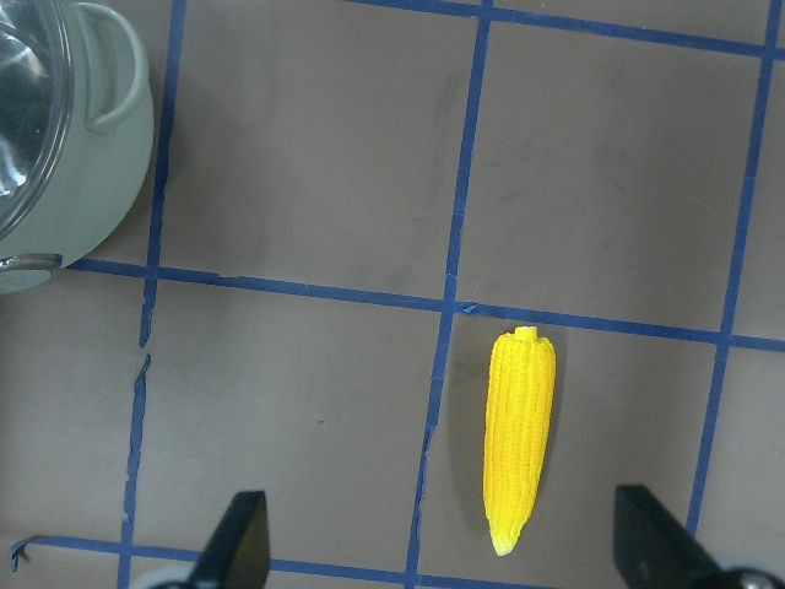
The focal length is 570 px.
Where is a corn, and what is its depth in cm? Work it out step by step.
Position in the image: (521, 381)
Edge pixels: (506, 553), (526, 327)
Size in pixels = sqrt((526 - 506)^2 + (553 - 327)^2) = 227 px
Actual size: about 18.5 cm
Depth = focal length * actual size / size in pixels = 570 * 18.5 / 227 = 46.5 cm
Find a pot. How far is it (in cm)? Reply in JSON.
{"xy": [75, 82], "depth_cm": 32.6}
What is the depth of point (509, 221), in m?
0.47
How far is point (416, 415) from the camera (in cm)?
47.7
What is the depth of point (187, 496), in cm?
47.7
